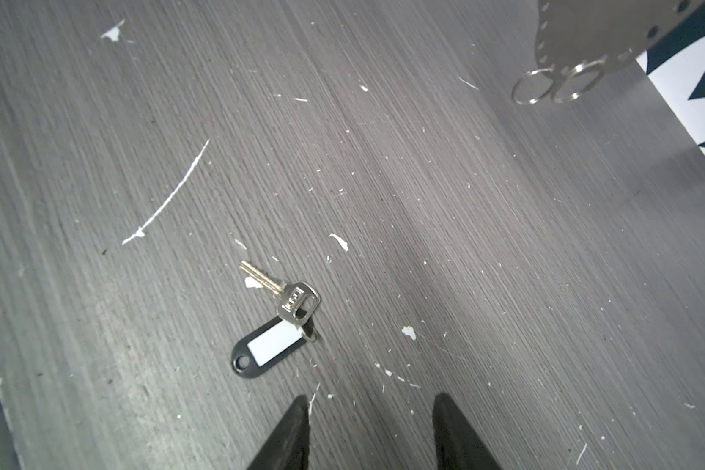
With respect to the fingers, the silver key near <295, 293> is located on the left.
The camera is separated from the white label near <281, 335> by 166 mm.
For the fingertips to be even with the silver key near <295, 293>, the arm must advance 82 mm.
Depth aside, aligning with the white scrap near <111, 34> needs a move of 185 mm to the left and 122 mm up.
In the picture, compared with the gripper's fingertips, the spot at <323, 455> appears lower.
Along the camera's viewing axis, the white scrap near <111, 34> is 195 mm out.
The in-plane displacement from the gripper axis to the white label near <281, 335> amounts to 58 mm to the left and 30 mm down.
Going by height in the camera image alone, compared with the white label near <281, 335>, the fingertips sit lower.
